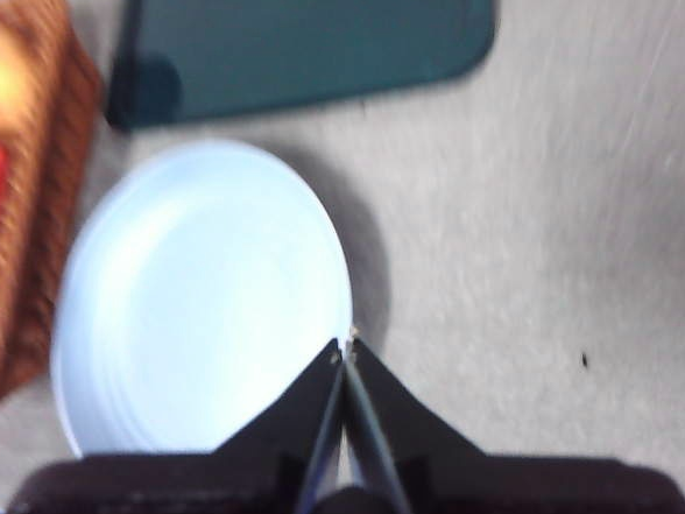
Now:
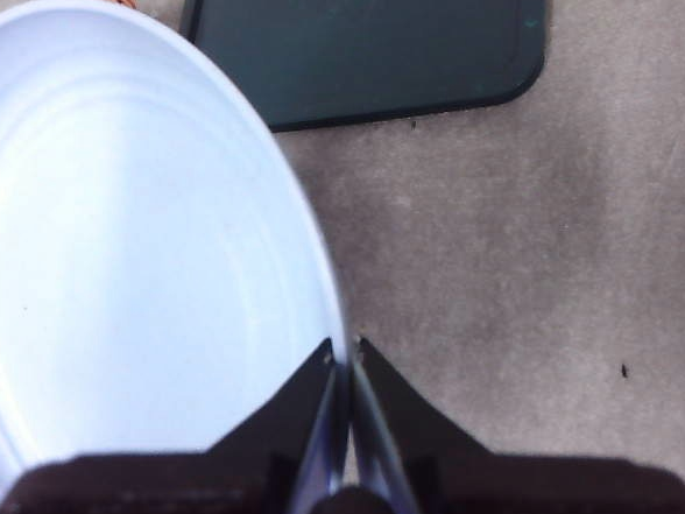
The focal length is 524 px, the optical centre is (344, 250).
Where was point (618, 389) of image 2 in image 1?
[579, 380]
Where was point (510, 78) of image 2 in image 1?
[461, 56]
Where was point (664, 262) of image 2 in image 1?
[623, 245]
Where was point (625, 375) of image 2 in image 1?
[585, 365]
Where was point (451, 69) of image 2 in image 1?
[400, 48]
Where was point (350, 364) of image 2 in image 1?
on the gripper
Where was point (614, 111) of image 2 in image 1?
[568, 86]
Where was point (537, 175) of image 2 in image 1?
[492, 158]
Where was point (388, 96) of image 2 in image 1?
[337, 79]
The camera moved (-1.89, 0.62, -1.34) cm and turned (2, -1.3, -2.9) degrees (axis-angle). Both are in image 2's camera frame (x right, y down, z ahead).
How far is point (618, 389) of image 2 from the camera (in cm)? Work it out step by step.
Match in image 1: (579, 380)
Lens distortion: small
With the camera's turn undone = (579, 380) rotated by (-2, 1.3, 2.9) degrees = (588, 413)
Disparity in x = 588 - 618 = -30 px
Pixels from centre = 588 - 344 = 244 px
Depth = (focal length · move right - pixels from centre · move ahead) / disparity = (524 · (-1.89) - 244 · (-1.34)) / (-30) = (-990.36 - (-326.96)) / (-30) = -663.4 / (-30) = 22.1 cm
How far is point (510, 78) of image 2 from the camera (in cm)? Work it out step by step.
Match in image 1: (461, 56)
Lens distortion: small
With the camera's turn undone = (461, 56) rotated by (-2, 1.3, 2.9) degrees = (481, 82)
Disparity in x = 481 - 510 = -29 px
Pixels from centre = 481 - 344 = 137 px
Depth = (focal length · move right - pixels from centre · move ahead) / disparity = (524 · (-1.89) - 137 · (-1.34)) / (-29) = (-990.36 - (-183.58)) / (-29) = -806.78 / (-29) = 27.8 cm
